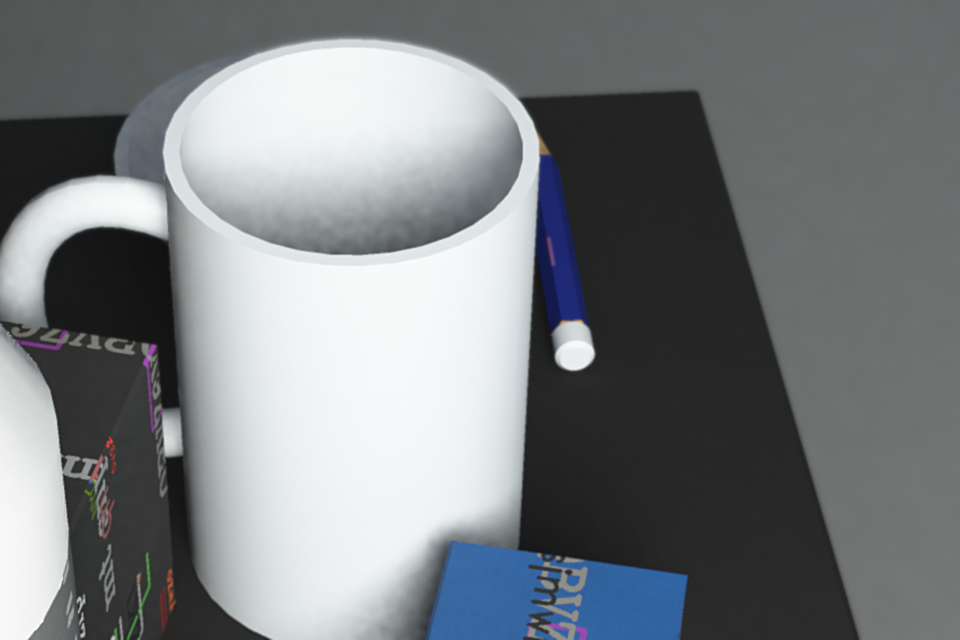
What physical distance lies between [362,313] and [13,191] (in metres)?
0.194

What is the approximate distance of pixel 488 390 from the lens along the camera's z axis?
48.9 cm

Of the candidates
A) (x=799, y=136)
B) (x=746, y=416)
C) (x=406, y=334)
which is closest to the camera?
(x=406, y=334)

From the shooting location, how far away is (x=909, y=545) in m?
1.734

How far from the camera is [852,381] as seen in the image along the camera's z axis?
1856mm

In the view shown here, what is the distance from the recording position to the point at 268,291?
460mm

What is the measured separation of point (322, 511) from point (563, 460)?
0.085 meters

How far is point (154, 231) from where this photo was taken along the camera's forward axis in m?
0.490

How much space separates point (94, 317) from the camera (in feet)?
1.948

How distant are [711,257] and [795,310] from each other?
4.296ft

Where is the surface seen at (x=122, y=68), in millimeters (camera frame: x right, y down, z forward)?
(-292, -205, 2121)

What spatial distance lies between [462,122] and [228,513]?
0.291 ft

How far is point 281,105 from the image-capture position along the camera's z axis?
1.664 ft

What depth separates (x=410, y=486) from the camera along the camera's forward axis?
491 mm

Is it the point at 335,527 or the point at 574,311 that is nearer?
the point at 335,527

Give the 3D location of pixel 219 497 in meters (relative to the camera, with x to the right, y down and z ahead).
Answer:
(-0.051, 0.035, 0.505)

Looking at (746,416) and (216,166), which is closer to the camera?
(216,166)

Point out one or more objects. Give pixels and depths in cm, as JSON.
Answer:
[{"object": "mug", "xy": [326, 355], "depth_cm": 46.7}]
